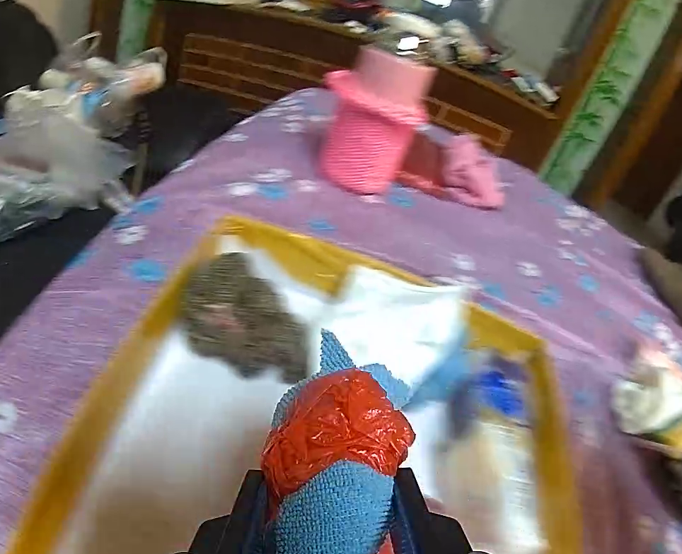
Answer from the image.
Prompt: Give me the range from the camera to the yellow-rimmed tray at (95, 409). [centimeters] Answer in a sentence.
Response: The depth of the yellow-rimmed tray at (95, 409) is 16.5 cm.

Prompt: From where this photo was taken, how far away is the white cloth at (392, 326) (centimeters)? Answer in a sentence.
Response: The distance from the camera to the white cloth at (392, 326) is 23.8 cm.

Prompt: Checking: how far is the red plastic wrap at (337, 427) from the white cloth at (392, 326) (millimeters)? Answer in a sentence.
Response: The direct distance between the red plastic wrap at (337, 427) and the white cloth at (392, 326) works out to 131 mm.

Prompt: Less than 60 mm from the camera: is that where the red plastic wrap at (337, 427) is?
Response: No

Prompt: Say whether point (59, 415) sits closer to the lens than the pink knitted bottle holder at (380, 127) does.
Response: Yes

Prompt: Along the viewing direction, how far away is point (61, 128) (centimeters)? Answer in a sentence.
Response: Point (61, 128) appears at a camera distance of 67.9 cm.

